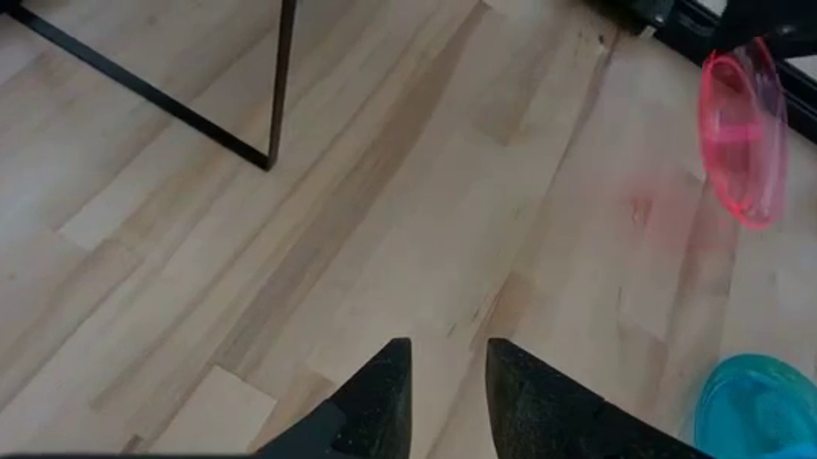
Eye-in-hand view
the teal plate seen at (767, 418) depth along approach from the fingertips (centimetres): 23.0
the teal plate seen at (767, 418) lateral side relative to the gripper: right
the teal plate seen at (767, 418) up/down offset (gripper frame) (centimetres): 17.8 down
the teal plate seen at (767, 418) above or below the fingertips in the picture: below
